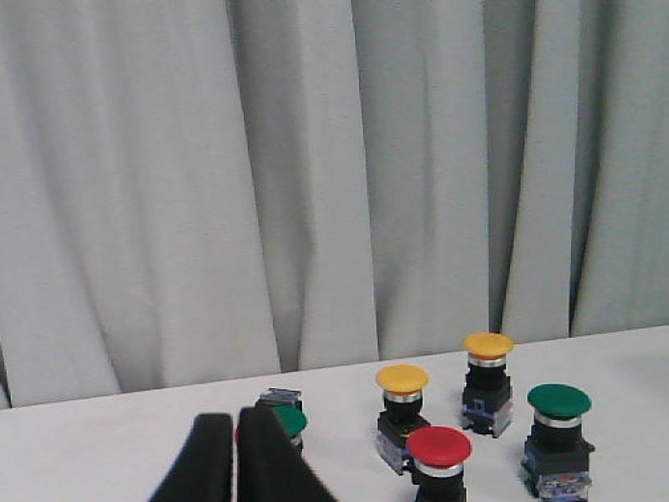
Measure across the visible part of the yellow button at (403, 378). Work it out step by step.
True size ~ 3.8 cm
Edges: (376, 378), (428, 378)
Size in the image = 428 - 376 = 52 px
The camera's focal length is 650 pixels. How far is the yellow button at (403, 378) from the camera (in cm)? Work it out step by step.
Distance from the camera = focal length * true size / size in the image = 650 * 3.8 / 52 = 47.5 cm
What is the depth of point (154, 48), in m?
0.558
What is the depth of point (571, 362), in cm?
63.1
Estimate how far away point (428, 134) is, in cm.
60.2
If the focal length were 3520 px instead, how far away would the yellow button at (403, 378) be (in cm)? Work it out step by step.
Distance from the camera = focal length * true size / size in the image = 3520 * 3.8 / 52 = 257.2 cm
